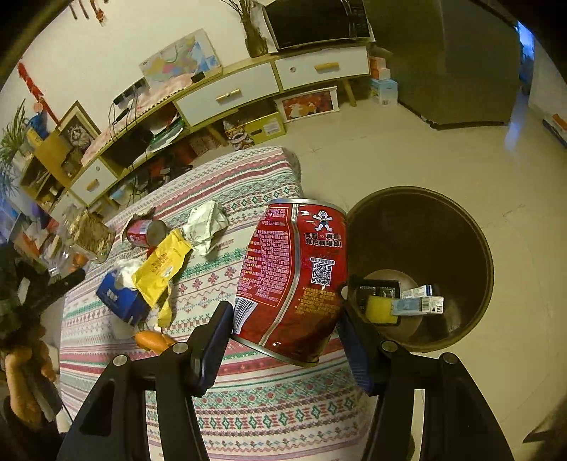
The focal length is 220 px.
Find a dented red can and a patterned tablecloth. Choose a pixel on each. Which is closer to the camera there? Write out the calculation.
Dented red can: at (292, 277), depth ≈ 9.8 cm
Patterned tablecloth: at (248, 408), depth ≈ 19.1 cm
Comparison: 9.8 < 19.1
Closer to the camera: dented red can
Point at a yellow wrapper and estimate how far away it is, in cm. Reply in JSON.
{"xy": [163, 266], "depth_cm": 30.0}
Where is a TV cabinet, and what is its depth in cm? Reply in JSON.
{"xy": [248, 89], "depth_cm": 78.8}
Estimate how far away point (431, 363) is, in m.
0.062
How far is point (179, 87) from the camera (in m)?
0.713
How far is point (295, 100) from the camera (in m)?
0.920
